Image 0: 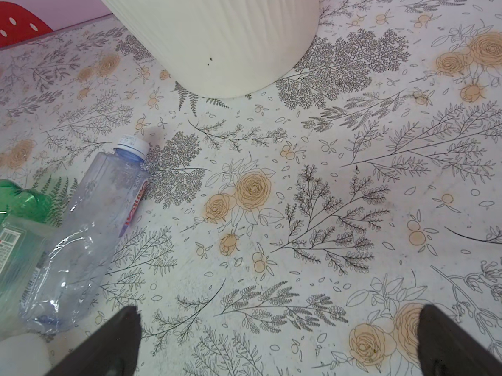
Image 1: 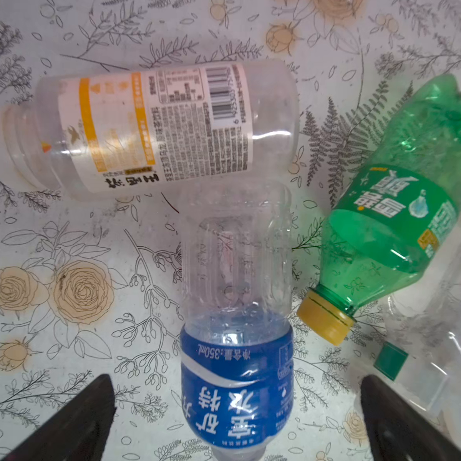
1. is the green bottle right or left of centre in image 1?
Right.
